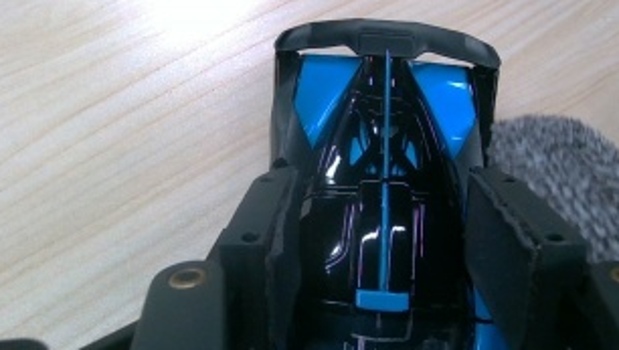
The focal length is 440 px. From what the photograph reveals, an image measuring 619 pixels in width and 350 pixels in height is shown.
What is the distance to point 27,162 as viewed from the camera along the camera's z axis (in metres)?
0.15

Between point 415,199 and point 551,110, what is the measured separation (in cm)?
10.4

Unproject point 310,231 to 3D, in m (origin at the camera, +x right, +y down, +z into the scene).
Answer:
(0.000, 0.012, 0.090)

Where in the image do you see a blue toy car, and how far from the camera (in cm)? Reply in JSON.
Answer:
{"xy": [383, 197], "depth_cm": 8.9}

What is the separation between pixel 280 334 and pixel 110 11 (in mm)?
167

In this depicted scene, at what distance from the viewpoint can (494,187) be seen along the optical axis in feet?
0.27

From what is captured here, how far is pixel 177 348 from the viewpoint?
5.6cm

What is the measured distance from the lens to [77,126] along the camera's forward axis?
15.9cm

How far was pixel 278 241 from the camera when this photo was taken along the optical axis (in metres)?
0.08

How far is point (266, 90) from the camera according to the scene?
168mm

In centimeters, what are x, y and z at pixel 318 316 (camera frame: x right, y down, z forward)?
(0.2, 2.7, 8.4)

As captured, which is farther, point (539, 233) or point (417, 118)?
point (417, 118)

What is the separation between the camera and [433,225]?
0.296 feet

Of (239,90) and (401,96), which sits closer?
(401,96)

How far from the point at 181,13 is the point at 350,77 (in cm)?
10.3

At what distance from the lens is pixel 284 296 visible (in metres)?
0.08

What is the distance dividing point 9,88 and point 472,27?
0.18 m

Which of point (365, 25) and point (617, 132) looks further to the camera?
point (617, 132)
